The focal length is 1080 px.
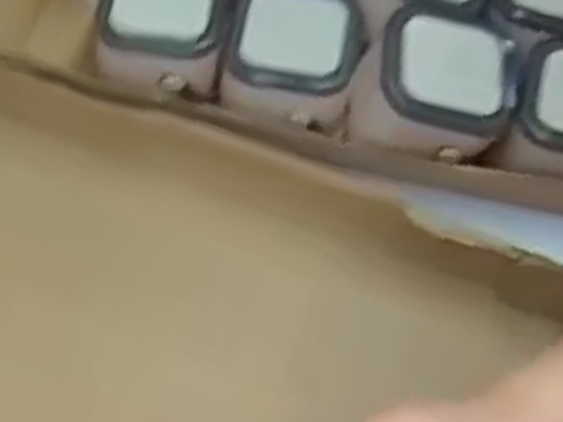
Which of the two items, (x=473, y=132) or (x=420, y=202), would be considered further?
(x=420, y=202)

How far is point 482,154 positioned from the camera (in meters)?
0.703

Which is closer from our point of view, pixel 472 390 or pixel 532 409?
pixel 532 409

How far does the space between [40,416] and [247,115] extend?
237 millimetres

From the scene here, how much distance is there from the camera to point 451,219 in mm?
784

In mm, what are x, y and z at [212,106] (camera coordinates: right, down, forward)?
(-45, -68, 704)

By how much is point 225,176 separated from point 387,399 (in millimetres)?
175

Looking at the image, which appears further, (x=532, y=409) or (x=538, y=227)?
(x=538, y=227)

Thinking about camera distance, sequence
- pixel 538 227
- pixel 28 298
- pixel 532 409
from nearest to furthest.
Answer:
1. pixel 532 409
2. pixel 28 298
3. pixel 538 227

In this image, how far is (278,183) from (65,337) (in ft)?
0.558

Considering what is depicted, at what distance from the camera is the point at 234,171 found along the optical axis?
0.709 m

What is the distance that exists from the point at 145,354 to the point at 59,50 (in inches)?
10.59

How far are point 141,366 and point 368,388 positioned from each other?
0.145 m

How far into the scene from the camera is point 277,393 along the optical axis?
2.310 ft

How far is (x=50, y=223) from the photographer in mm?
686

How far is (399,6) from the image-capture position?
2.427 feet

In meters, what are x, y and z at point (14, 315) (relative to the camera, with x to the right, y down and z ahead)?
(-0.171, 0.068, 0.683)

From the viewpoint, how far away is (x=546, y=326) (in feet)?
2.287

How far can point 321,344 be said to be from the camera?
0.704 meters

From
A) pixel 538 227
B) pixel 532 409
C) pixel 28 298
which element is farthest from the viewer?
pixel 538 227

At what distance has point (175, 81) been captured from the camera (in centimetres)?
71.6

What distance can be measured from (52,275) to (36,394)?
0.252 ft

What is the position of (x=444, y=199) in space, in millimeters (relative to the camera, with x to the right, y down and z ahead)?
(112, -8, 779)
